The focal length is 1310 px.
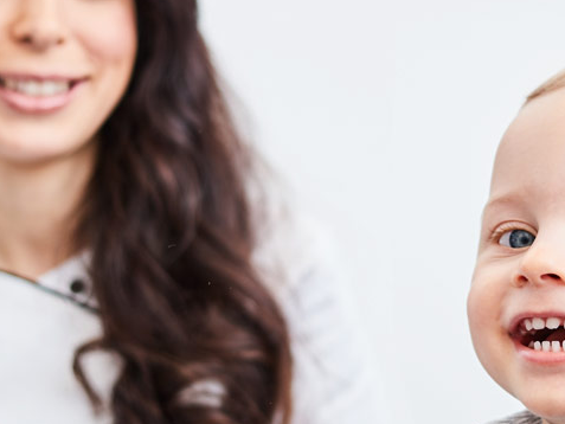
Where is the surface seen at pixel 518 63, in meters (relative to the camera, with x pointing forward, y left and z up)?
(2.02, -0.36, 0.23)

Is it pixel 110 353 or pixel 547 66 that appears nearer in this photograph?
pixel 110 353

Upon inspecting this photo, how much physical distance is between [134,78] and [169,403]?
0.34 m

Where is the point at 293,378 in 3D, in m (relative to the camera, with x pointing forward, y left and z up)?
(1.35, -0.01, -0.17)

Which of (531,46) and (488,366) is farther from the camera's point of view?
(531,46)

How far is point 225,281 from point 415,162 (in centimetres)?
80

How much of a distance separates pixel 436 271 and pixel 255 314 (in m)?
0.78

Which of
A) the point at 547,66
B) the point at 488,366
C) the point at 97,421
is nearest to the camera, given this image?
the point at 488,366

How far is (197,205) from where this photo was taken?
4.51 feet

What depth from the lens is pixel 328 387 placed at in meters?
1.36

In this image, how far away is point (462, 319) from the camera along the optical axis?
2.04 metres

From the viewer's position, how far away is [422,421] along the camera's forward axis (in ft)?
6.84

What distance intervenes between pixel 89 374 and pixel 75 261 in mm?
123

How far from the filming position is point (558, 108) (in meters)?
0.73

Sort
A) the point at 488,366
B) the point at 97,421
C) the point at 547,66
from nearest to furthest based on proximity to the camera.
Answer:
1. the point at 488,366
2. the point at 97,421
3. the point at 547,66

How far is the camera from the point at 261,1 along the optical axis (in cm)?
212

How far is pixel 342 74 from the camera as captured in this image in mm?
2124

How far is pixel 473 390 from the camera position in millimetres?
2048

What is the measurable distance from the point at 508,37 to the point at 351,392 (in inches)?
34.0

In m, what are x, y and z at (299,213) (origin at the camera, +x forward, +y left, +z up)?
(1.47, -0.02, 0.00)

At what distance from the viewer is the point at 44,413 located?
50.7 inches

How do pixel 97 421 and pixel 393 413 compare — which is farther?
pixel 393 413

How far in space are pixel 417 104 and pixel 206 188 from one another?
77 cm
